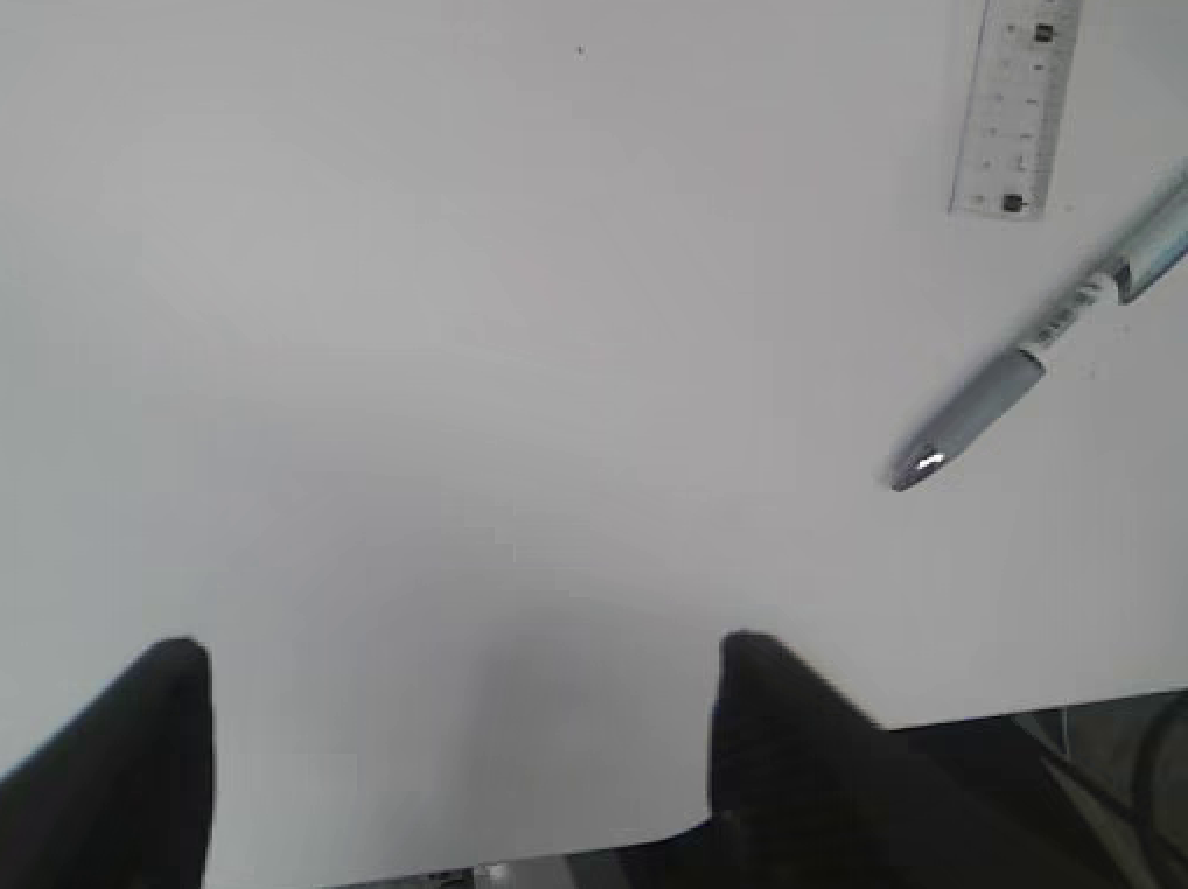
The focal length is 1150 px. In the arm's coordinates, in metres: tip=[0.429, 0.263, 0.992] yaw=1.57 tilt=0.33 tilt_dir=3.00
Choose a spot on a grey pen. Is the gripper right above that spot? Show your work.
Grey pen: pixel (1137, 262)
Where the gripper would land: (417, 494)
Error right in the image: about 0.216 m
Error up in the image: about 0.071 m
Image right, in the arm's axes = (cos(yaw), sin(yaw)) = (cos(1.57), sin(1.57)) = (0.001, 1.000)
Image up, in the arm's axes = (-sin(yaw), cos(yaw)) = (-1.000, 0.001)
Move = error right * image right + error up * image up = 0.216 * (0.001, 1.000) + 0.071 * (-1.000, 0.001) = (-0.071, 0.216) m
Target = tip + move = (0.429, 0.263) + (-0.071, 0.216) = (0.358, 0.479) m
Distance to move = sqrt((-0.071)^2 + 0.216^2) = 0.227 m
Lined up (within 0.02 m)? 0.227 >= 0.02, so no
